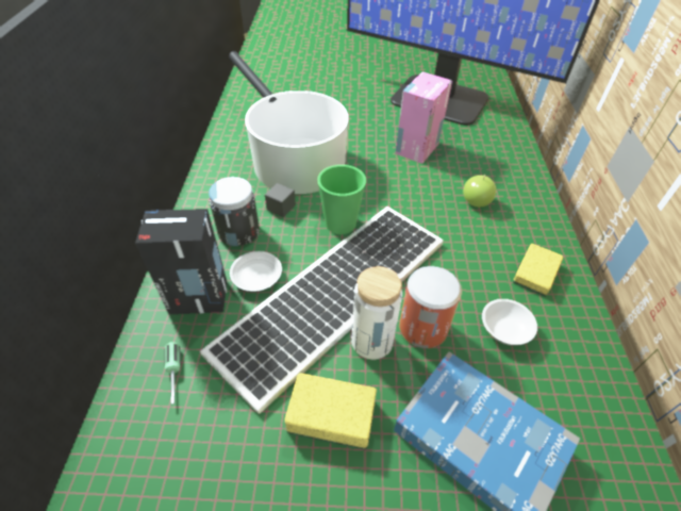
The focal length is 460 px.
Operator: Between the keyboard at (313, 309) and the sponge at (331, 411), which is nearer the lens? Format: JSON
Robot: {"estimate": "sponge"}
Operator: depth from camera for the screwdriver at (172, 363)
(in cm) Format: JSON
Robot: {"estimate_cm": 64.1}
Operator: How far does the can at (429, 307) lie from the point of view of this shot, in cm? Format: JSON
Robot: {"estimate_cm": 60.7}
